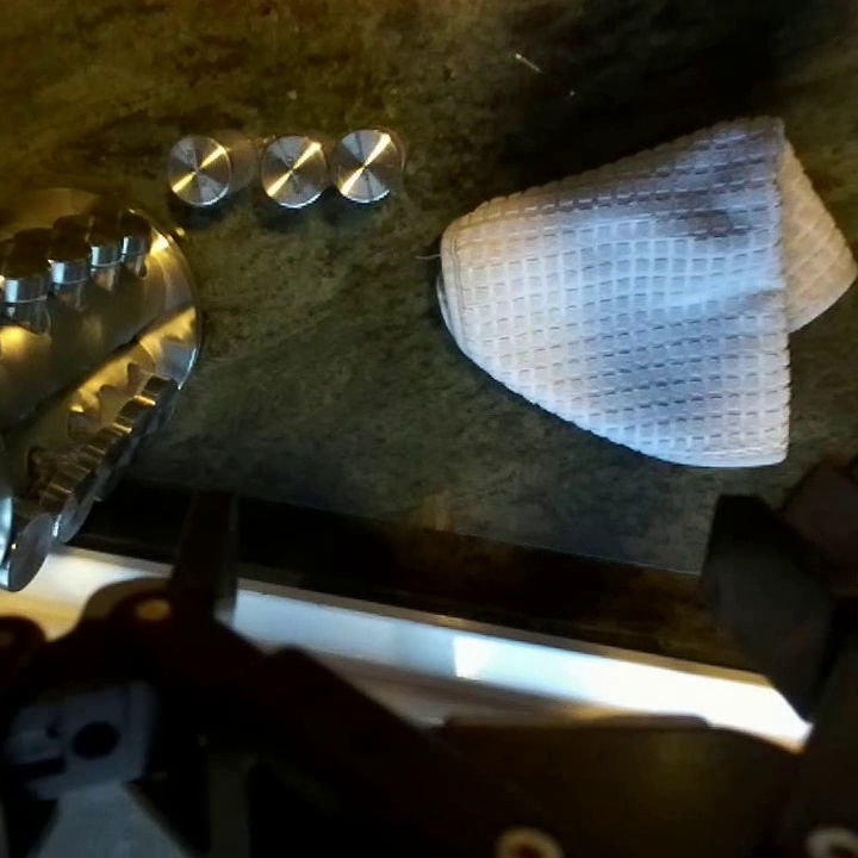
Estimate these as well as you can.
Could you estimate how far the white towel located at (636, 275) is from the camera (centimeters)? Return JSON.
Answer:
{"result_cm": 57.3}
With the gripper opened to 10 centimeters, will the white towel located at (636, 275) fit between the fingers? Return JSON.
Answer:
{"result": false}
